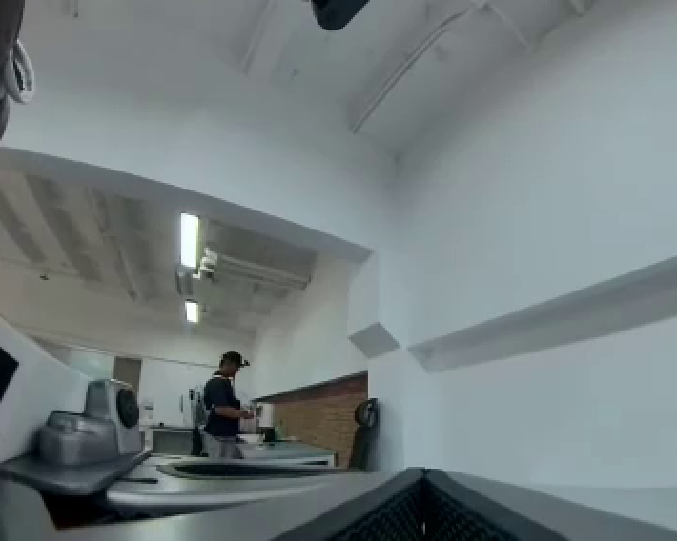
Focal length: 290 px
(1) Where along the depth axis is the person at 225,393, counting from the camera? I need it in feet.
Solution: approximately 10.1ft
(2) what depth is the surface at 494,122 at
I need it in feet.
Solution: approximately 5.0ft
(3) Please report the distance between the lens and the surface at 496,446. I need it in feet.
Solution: approximately 3.4ft
